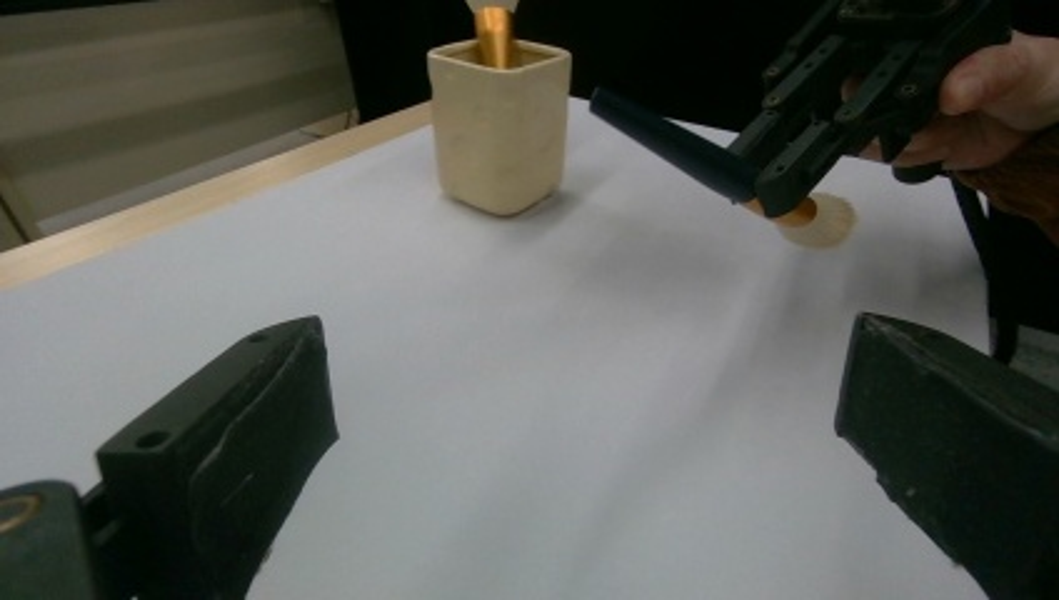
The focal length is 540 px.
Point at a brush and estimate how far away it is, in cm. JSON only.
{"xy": [815, 226], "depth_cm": 25.9}
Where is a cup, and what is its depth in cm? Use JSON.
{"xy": [498, 106], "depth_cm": 35.4}
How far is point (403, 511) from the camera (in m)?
0.217
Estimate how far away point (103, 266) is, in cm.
34.7
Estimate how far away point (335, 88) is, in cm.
171.7
